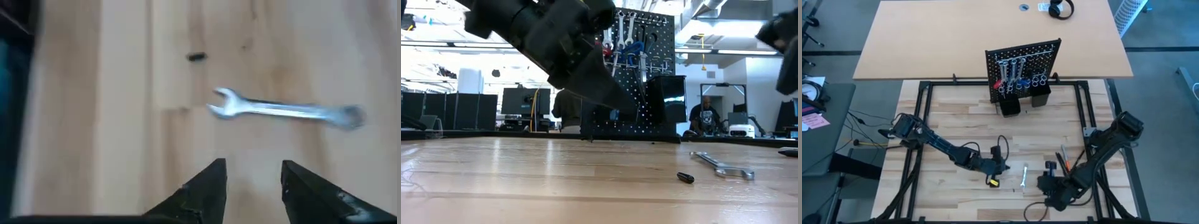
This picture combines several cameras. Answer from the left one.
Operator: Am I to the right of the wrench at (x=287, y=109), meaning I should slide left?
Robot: no
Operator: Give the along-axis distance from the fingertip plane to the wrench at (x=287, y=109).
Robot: Roughly 85mm ahead of the tips.
